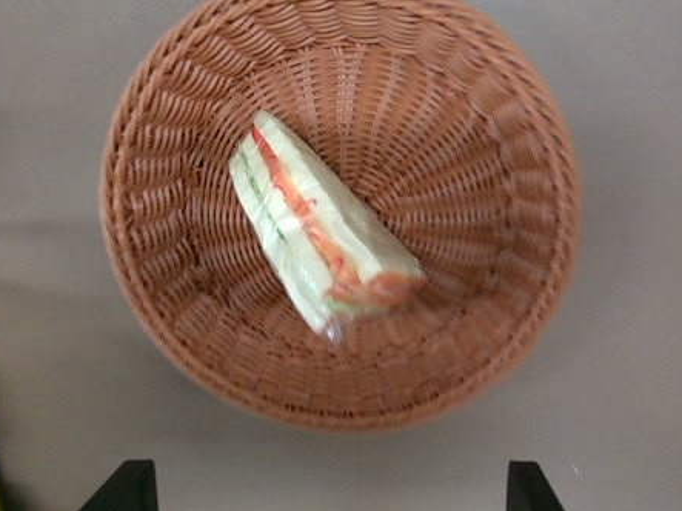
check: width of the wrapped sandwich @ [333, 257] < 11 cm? Yes
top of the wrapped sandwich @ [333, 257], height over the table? ~13.2 cm
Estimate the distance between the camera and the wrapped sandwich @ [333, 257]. ~30.6 cm
